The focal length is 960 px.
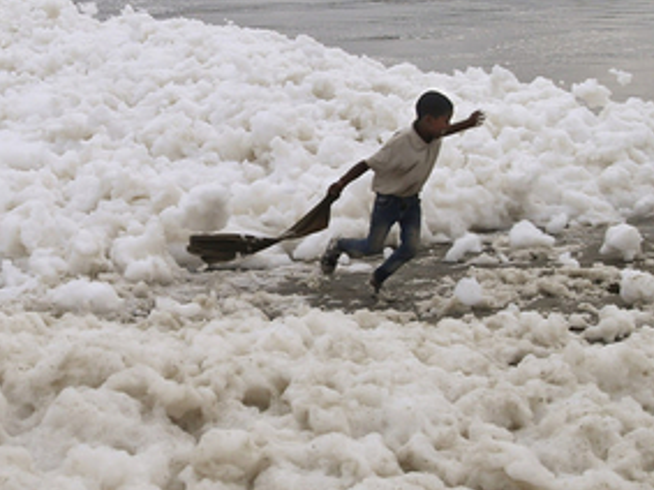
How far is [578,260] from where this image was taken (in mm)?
5567

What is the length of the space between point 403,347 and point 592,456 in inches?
34.2

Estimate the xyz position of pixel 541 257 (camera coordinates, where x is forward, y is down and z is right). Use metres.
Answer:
(5.57, 0.08, 1.13)

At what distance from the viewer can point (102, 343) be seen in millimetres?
3546

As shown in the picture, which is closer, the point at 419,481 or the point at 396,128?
the point at 419,481

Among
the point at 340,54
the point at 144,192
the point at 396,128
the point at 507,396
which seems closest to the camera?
the point at 507,396

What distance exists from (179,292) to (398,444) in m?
1.92

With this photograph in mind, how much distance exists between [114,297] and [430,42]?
8.73 meters

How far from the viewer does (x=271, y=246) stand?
5.36 meters

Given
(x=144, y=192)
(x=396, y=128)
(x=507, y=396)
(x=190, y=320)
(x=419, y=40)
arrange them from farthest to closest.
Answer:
(x=419, y=40) → (x=396, y=128) → (x=144, y=192) → (x=190, y=320) → (x=507, y=396)

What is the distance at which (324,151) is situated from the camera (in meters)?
6.40

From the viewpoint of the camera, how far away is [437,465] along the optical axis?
3056 mm

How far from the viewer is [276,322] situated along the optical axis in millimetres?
4028

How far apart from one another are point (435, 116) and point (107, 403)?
2.15 metres

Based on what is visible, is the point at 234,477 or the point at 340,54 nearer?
the point at 234,477

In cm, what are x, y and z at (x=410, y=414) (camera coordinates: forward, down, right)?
(326, 56, 26)

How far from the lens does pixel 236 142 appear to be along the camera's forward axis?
6.36 meters

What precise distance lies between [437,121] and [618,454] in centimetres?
183

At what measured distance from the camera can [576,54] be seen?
11962 mm

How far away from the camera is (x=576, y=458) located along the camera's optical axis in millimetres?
3256

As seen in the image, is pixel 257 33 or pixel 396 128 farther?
pixel 257 33

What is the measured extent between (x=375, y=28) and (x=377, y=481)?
37.3 feet

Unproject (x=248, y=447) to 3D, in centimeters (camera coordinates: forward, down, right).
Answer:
(298, 63, -25)
